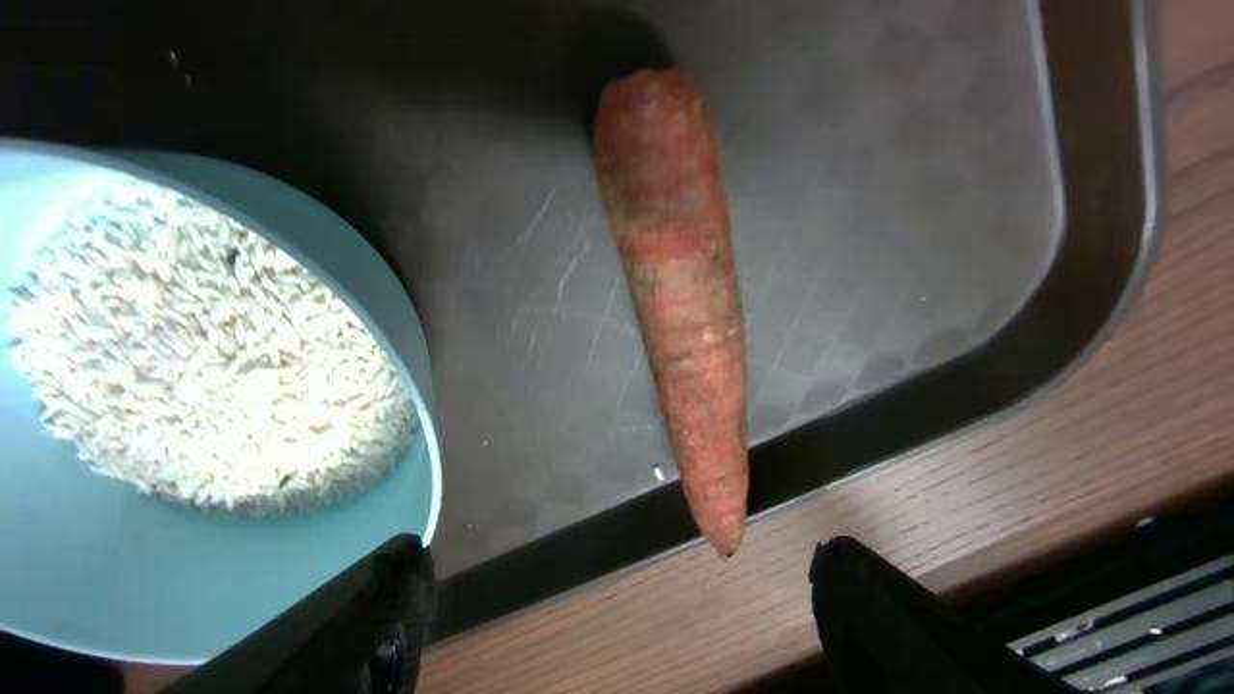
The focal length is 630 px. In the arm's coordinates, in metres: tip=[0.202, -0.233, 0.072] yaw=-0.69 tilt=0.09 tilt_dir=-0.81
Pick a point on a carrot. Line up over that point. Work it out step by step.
Carrot: at (658, 141)
Going straight down, the gripper lands at: (592, 341)
Gap right in the image ≈ 0.011 m
Gap up in the image ≈ 0.054 m
Image right, in the arm's axes = (cos(yaw), sin(yaw)) = (cos(-0.69), sin(-0.69)) = (0.771, -0.637)
Image up, in the arm's axes = (-sin(yaw), cos(yaw)) = (0.637, 0.771)
Move = gap right · image right + gap up · image up = 0.011 · (0.771, -0.637) + 0.054 · (0.637, 0.771) = (0.043, 0.035) m
Target = tip + move = (0.202, -0.233) + (0.043, 0.035) = (0.245, -0.198) m
Length of the move = √(0.043² + 0.035²) = 0.055 m
Lined up before moving (within 0.02 m)? 0.055 ≥ 0.02, so no
